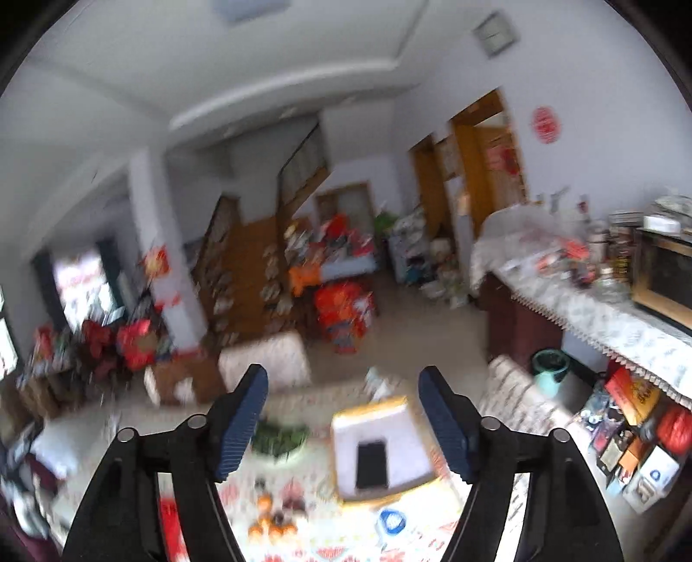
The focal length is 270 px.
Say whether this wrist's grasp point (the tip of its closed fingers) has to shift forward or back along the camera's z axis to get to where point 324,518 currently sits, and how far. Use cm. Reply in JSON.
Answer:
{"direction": "forward", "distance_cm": 31.6}

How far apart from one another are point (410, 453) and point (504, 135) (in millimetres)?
3125

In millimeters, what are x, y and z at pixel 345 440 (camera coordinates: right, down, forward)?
(11, 401, 678)

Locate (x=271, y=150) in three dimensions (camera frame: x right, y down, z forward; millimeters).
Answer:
(-1398, -2961, 4585)

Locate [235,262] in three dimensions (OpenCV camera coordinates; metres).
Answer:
(-1.751, -0.591, 4.107)

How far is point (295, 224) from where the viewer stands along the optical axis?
3148mm

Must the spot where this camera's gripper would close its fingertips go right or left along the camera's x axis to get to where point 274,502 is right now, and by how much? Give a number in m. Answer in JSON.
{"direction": "left", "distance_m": 0.169}

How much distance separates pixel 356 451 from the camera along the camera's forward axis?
0.626 m

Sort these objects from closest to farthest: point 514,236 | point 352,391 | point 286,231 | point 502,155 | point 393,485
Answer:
point 393,485 → point 352,391 → point 514,236 → point 502,155 → point 286,231

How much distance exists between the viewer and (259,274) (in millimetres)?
3872

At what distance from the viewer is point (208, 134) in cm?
276.3

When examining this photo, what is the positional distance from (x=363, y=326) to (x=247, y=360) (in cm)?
190.8

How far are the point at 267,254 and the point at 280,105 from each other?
231.2 cm

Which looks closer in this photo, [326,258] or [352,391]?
[352,391]

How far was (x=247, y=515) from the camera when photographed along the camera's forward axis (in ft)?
1.524

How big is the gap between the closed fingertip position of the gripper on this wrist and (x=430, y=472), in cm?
56.7

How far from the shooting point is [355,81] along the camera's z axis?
2.173 m

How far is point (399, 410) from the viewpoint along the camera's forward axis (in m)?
0.740

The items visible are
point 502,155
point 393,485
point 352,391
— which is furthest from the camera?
point 502,155

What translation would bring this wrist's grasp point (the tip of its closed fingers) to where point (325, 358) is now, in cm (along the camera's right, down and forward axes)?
(-17.2, 58.3, 258.8)

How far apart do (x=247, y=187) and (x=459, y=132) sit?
161.00 inches

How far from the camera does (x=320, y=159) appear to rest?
178.72 inches

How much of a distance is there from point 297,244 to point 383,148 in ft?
9.248

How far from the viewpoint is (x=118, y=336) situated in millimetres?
2299

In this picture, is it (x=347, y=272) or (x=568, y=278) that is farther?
(x=347, y=272)

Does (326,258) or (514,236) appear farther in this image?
(326,258)

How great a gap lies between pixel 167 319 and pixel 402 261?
3.426 m
